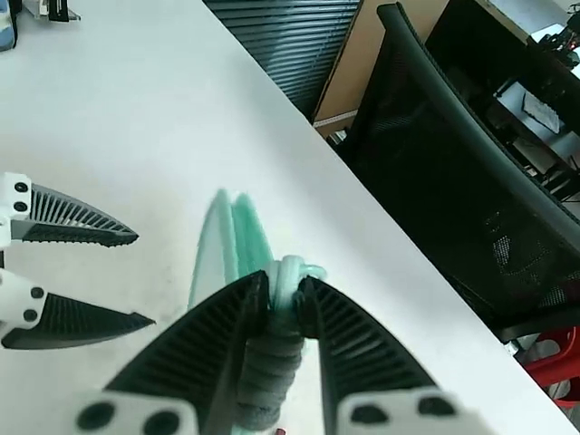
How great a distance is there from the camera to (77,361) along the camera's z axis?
33.8cm

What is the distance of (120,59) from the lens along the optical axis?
1.720 ft

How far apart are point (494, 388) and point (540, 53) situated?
90.9cm

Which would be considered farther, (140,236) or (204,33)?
(204,33)

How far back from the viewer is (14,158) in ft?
1.324

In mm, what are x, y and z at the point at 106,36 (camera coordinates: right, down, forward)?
(-253, -237, 536)

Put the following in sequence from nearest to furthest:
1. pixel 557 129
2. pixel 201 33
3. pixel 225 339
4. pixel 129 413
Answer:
pixel 129 413 < pixel 225 339 < pixel 201 33 < pixel 557 129

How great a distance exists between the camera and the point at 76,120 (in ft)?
1.486

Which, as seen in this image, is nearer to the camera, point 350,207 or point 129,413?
point 129,413

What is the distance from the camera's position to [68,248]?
37.9cm

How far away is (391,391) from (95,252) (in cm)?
37.1

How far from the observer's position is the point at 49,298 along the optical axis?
0.621 feet

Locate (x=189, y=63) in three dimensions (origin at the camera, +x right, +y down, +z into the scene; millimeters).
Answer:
(-153, -214, 570)

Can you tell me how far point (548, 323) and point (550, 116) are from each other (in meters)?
0.766

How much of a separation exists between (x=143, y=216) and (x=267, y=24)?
72.8 centimetres

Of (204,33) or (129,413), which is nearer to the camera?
(129,413)

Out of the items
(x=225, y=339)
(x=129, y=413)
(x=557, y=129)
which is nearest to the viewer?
(x=129, y=413)

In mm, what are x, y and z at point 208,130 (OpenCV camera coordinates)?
(-115, -112, 520)

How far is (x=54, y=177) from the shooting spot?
1.343 feet

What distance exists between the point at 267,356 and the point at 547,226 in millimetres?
398

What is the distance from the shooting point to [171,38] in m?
0.584

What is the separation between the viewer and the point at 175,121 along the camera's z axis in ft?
1.659

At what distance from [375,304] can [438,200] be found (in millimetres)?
207
